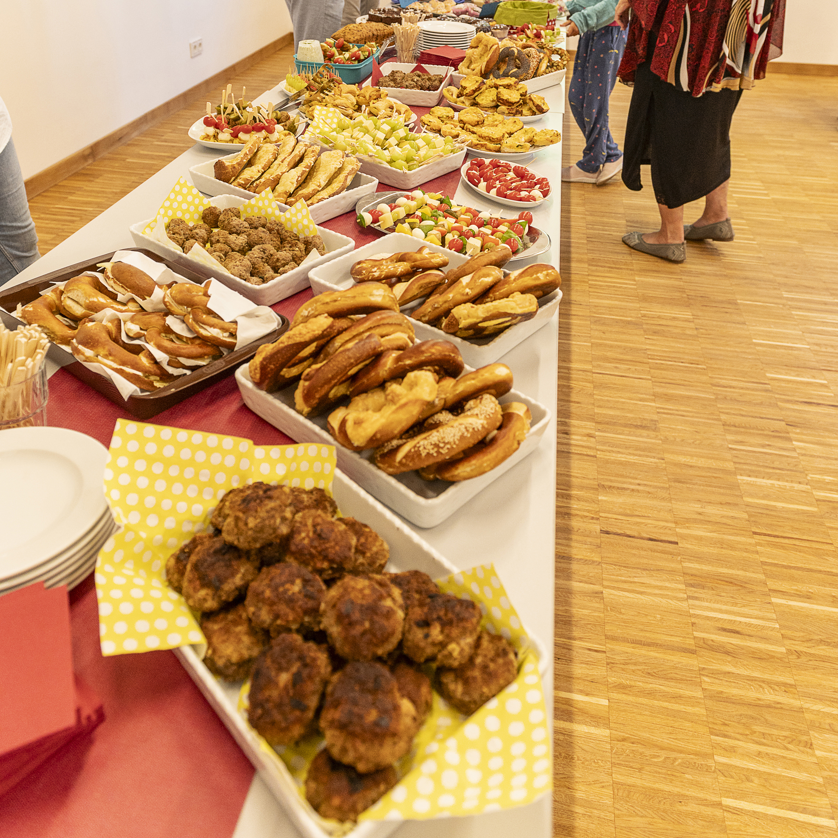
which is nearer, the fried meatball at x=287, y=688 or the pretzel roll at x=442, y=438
the fried meatball

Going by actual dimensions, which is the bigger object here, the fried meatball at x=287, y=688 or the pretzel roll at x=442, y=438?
the pretzel roll

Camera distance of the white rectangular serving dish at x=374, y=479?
about 100.9 cm

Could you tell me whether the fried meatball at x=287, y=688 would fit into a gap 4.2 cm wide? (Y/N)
N

